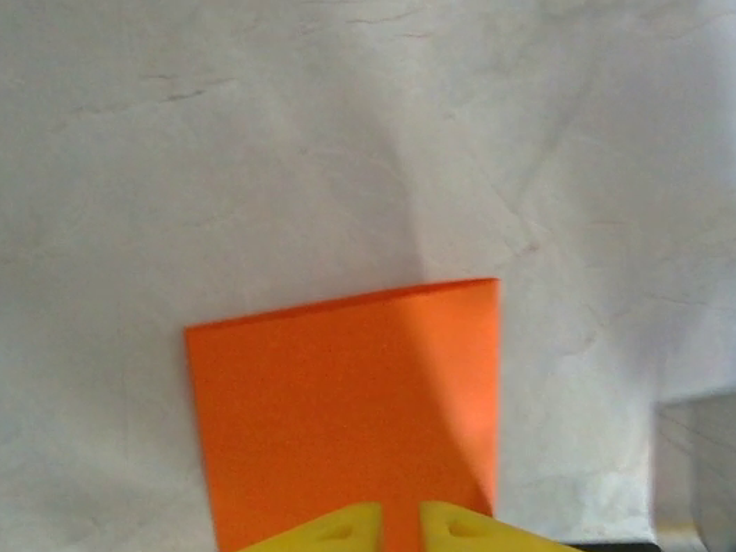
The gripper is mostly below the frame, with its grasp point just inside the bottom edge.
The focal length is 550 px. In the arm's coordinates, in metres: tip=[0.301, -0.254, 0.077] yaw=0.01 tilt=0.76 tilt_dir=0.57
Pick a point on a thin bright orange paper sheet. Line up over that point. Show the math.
Thin bright orange paper sheet: at (340, 402)
Spot straight below the gripper: (253, 450)
Error right in the image ≈ 0.025 m
Error up in the image ≈ 0.009 m
Image right, in the arm's axes = (cos(yaw), sin(yaw)) = (cos(0.01), sin(0.01)) = (1.000, 0.010)
Image up, in the arm's axes = (-sin(yaw), cos(yaw)) = (-0.010, 1.000)
Move = error right · image right + error up · image up = 0.025 · (1.000, 0.010) + 0.009 · (-0.010, 1.000) = (0.025, 0.009) m
New position = tip + move = (0.301, -0.254) + (0.025, 0.009) = (0.326, -0.245) m
Distance to move = √(0.025² + 0.009²) = 0.027 m
Lined up before the move (within 0.02 m)? 0.027 ≥ 0.02, so no
